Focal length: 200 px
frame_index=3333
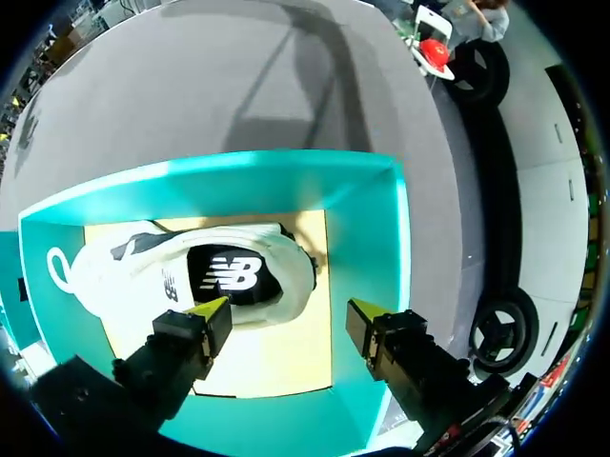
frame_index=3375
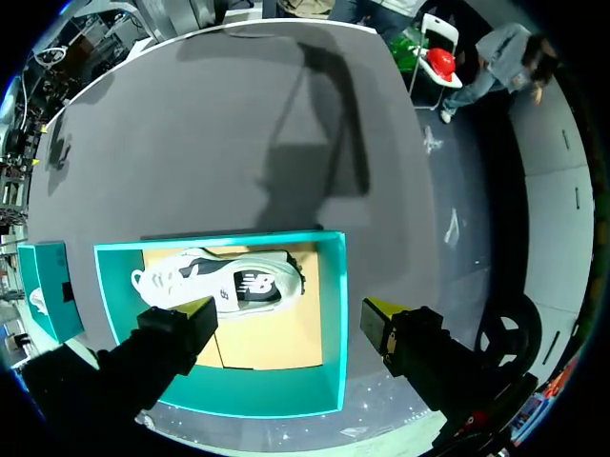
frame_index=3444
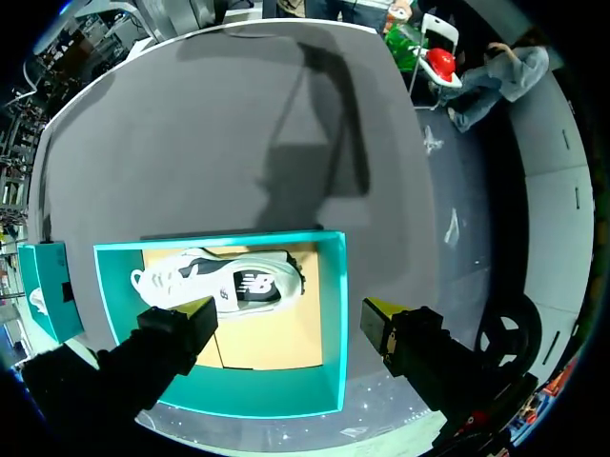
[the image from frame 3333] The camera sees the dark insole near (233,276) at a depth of 6.6 inches.
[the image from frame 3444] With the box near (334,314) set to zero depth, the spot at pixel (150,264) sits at 2.6 inches.
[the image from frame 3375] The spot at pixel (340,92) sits 14.4 inches from the camera.
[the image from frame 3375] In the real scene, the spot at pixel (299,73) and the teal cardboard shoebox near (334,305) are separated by 18.5 inches, point to point.
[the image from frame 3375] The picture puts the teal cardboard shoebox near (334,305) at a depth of 10.2 inches.
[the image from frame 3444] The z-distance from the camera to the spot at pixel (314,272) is 13.9 inches.
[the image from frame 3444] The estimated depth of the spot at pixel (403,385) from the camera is 14.9 inches.
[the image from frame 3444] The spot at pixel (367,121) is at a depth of 14.6 inches.
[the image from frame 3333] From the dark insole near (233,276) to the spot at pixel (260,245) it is 2.4 inches.
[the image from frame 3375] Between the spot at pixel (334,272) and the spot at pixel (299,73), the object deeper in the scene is the spot at pixel (299,73).
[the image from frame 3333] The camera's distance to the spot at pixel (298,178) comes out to 4.6 inches.
